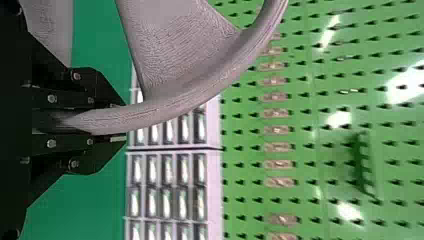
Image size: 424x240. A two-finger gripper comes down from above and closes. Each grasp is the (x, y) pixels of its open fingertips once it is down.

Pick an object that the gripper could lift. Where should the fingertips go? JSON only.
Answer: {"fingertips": [[354, 164], [382, 160]]}

